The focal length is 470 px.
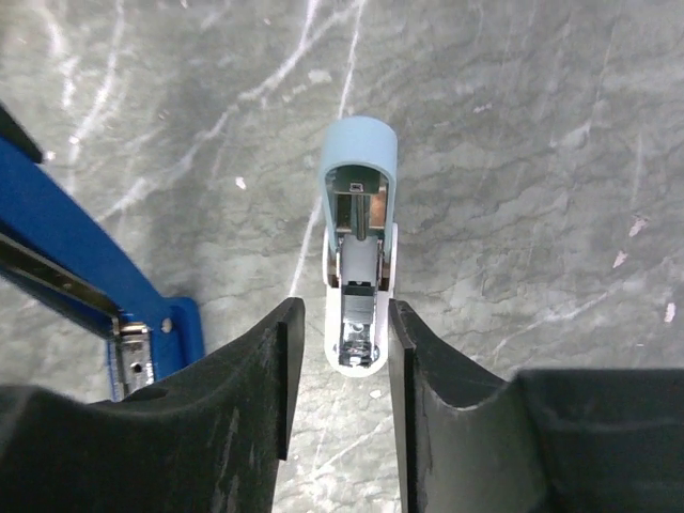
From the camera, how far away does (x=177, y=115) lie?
0.644 ft

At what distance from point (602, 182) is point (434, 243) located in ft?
0.237

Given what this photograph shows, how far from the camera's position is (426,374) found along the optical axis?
8.4 centimetres

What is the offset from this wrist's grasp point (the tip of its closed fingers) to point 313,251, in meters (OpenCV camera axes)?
(-0.013, -0.020, 0.049)

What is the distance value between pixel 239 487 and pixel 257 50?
0.165m

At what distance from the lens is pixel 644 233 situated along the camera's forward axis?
18.4 cm

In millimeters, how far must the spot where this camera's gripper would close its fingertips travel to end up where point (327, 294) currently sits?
46

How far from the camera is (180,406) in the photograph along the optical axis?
7.0 centimetres

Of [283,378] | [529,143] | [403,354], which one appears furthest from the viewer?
[529,143]

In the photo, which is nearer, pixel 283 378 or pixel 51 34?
pixel 283 378

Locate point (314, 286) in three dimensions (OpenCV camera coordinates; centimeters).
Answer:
(-1.2, 1.3, 20.1)

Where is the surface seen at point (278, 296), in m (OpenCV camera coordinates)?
(-0.027, 0.017, 0.203)

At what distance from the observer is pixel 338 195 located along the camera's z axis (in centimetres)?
14.0

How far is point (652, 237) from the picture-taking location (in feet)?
0.603

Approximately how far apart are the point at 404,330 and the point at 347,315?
0.251 feet

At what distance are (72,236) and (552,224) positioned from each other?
171 millimetres

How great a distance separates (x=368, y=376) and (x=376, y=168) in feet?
0.363

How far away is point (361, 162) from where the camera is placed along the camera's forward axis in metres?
0.123

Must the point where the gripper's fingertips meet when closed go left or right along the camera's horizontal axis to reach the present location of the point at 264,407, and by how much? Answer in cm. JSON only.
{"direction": "left", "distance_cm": 1.8}

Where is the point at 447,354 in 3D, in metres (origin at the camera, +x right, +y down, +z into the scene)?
(0.022, 0.020, 0.096)

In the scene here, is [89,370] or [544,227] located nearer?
[544,227]

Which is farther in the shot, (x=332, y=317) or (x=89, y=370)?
(x=89, y=370)

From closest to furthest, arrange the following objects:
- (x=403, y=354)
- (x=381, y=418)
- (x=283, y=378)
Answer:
(x=403, y=354) < (x=283, y=378) < (x=381, y=418)

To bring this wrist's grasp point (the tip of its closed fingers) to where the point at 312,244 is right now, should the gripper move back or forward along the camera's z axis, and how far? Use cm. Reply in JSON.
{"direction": "forward", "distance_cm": 4.9}

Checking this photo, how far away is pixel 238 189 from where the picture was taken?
0.650 feet

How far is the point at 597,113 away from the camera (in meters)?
0.179

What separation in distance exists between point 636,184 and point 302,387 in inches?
6.47
